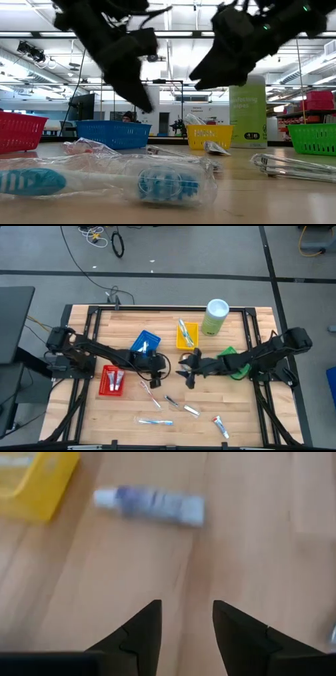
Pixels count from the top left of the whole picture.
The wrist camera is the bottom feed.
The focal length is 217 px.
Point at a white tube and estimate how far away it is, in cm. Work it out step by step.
Location: (150, 503)
Edges: (93, 496), (204, 511)
Size in pixels = sqrt((204 - 93)^2 + (511 - 496)^2) = 112 px
Actual size ≈ 10.2 cm
Depth = focal length * actual size / size in pixels = 217 * 10.2 / 112 = 19.8 cm
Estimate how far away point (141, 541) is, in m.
0.199
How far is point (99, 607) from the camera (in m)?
0.179
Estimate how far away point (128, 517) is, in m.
0.208
